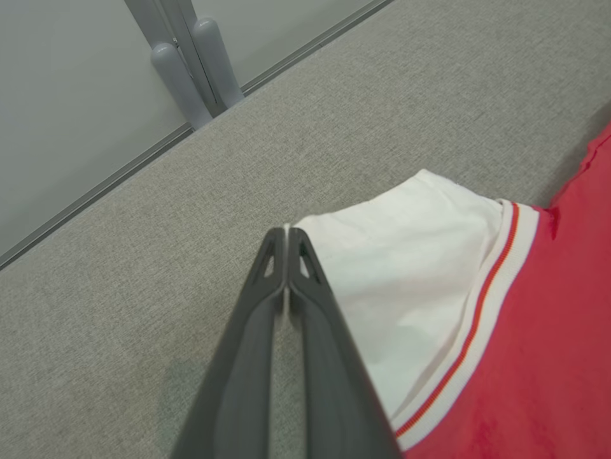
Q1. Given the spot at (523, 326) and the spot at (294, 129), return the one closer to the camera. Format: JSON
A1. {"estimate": "spot at (523, 326)"}

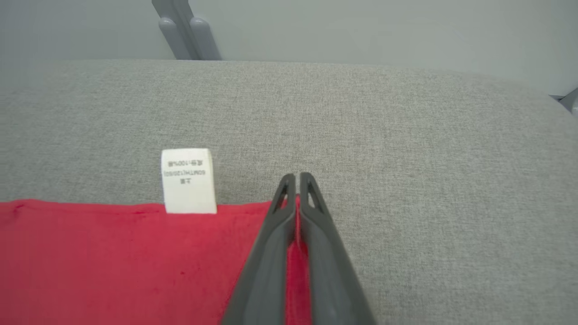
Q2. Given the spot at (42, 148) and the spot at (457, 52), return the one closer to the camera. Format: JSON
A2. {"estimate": "spot at (42, 148)"}

